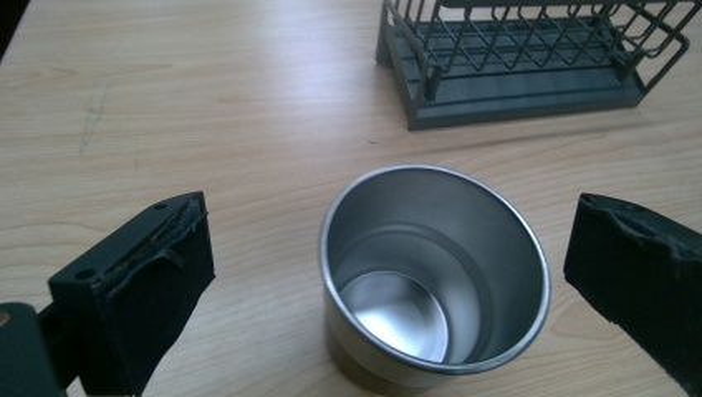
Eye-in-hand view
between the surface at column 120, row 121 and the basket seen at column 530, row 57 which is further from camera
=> The basket seen at column 530, row 57
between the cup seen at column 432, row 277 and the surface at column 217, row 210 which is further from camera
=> The surface at column 217, row 210
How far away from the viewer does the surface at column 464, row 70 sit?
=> Approximately 28.9 centimeters
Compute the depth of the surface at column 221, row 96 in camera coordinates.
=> Approximately 28.6 centimeters
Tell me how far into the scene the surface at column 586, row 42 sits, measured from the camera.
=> Approximately 30.4 centimeters
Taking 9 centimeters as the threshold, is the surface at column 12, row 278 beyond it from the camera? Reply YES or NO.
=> YES
